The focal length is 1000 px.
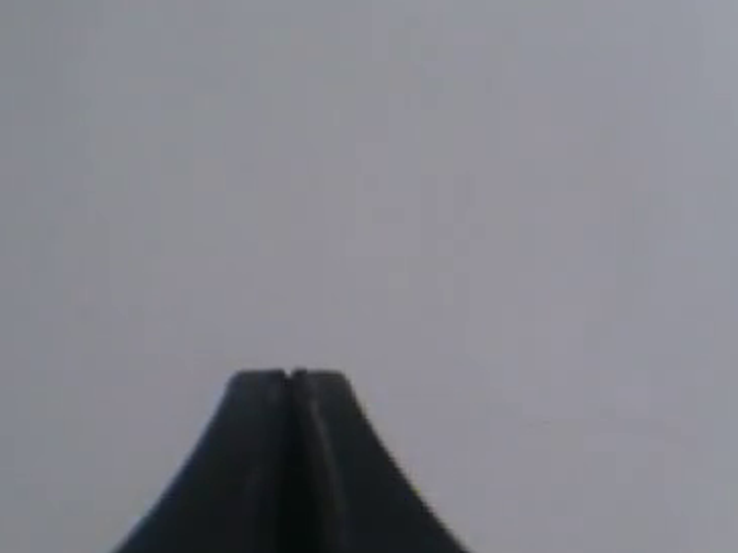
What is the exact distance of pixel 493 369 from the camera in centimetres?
62.0

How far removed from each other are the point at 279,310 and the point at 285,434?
1.655 ft

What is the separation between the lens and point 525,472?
636mm

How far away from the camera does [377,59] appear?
568mm

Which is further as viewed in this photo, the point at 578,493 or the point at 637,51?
the point at 578,493

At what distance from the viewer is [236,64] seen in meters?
0.56

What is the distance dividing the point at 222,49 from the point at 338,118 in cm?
7.8

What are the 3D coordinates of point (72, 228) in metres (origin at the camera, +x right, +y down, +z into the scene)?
(-0.176, -0.028, 0.582)

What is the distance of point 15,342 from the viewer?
0.60 meters

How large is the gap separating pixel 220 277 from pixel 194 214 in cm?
4.1

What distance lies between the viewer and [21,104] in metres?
0.56

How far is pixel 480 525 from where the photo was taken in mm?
642

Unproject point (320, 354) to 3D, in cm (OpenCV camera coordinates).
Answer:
(-3.0, 4.7, 61.0)

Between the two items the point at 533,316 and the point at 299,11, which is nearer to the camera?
the point at 299,11

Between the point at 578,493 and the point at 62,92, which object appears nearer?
the point at 62,92

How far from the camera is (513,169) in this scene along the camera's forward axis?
1.935ft

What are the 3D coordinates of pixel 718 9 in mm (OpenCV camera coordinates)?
(194, -150, 567)

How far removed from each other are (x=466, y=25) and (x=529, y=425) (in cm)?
24.4

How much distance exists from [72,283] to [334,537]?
1.762ft

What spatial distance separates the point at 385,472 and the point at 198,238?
50.7 cm

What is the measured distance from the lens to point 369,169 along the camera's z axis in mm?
585
